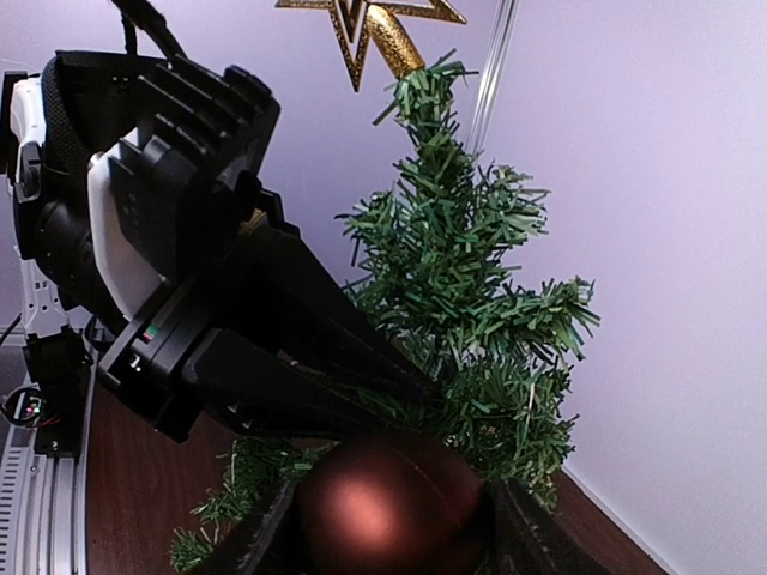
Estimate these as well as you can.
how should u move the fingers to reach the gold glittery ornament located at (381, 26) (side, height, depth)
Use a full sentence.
In the tool frame, the gold glittery ornament located at (381, 26) is offset from the fingertips by 5 millimeters left, 119 millimeters up and 81 millimeters forward.
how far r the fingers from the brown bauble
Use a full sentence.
Measured from the fingertips, the brown bauble is 23 millimeters away.
